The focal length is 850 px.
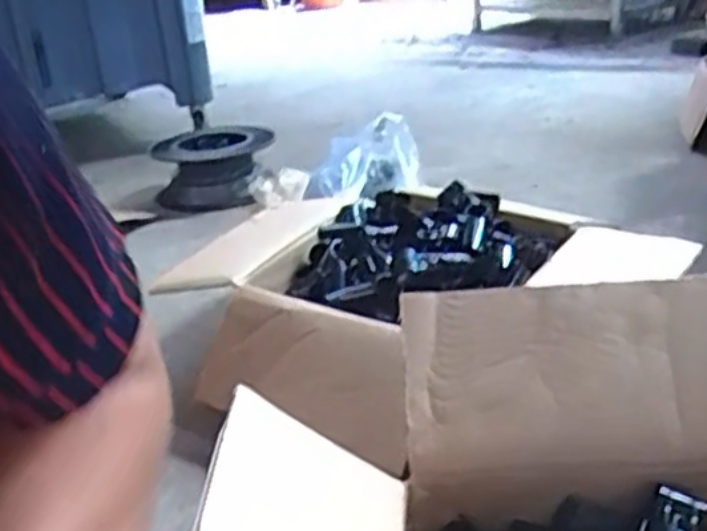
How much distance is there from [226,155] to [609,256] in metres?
0.95

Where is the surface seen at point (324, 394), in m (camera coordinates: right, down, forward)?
(-0.027, 0.120, 0.794)

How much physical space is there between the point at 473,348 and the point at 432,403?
53 millimetres

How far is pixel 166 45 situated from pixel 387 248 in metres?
1.32

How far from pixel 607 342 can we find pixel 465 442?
12.8cm

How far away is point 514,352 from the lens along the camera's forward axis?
24.77 inches

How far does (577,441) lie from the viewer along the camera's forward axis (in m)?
0.61

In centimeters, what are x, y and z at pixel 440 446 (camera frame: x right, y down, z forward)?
(6.2, 12.9, 60.8)

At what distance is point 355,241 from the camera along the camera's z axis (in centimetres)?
101.1

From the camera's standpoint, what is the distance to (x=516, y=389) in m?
0.62

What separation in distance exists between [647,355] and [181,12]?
67.63 inches

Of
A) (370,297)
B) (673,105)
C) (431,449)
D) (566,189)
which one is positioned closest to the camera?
(431,449)

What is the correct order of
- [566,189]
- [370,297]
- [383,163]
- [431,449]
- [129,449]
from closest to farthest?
1. [129,449]
2. [431,449]
3. [370,297]
4. [383,163]
5. [566,189]

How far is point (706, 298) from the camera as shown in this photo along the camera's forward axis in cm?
62.0

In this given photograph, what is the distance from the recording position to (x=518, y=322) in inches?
24.92

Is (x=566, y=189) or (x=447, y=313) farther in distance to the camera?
(x=566, y=189)

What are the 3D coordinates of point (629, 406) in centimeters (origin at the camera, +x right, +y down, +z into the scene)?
(19.9, 10.2, 61.2)

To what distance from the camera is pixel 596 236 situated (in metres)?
0.98

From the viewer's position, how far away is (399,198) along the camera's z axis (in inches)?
44.56

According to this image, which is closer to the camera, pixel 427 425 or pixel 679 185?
pixel 427 425

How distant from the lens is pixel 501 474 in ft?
2.01
